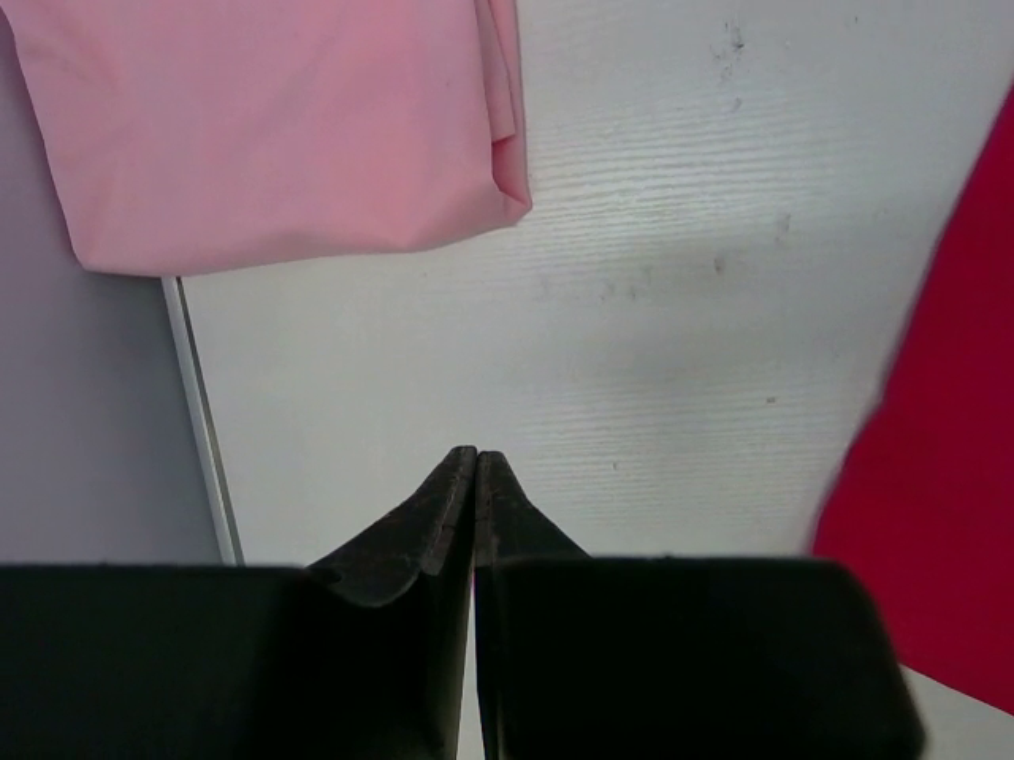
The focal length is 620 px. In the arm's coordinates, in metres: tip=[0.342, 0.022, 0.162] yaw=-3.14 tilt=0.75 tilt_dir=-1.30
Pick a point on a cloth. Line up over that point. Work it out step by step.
Cloth: at (224, 133)
Where the gripper would land: (565, 375)
Offset right in the image ≈ -0.158 m
Offset up in the image ≈ 0.111 m
Image right, in the arm's axes = (cos(yaw), sin(yaw)) = (cos(-3.14), sin(-3.14)) = (-1.000, -0.002)
Image up, in the arm's axes = (-sin(yaw), cos(yaw)) = (0.002, -1.000)
Move = offset right × image right + offset up × image up = -0.158 × (-1.000, -0.002) + 0.111 × (0.002, -1.000) = (0.158, -0.111) m
Goal = tip + move = (0.342, 0.022) + (0.158, -0.111) = (0.500, -0.089) m
Distance to move = √(0.158² + (-0.111)²) = 0.193 m
Lined up already (within 0.02 m)? 0.193 ≥ 0.02, so no
